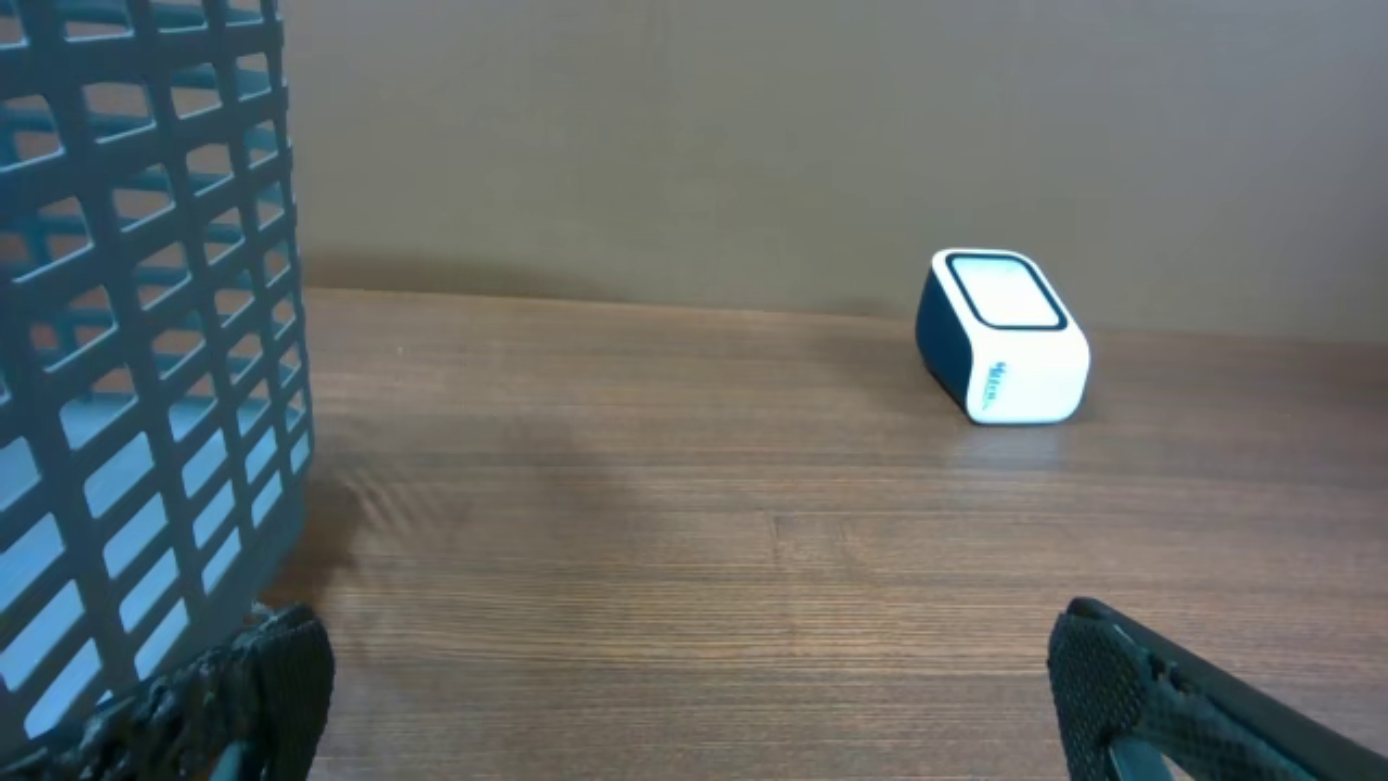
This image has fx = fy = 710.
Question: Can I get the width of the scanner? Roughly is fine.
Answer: 5in.

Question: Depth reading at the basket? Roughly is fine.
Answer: 7in.

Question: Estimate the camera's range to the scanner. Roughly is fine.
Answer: 19in.

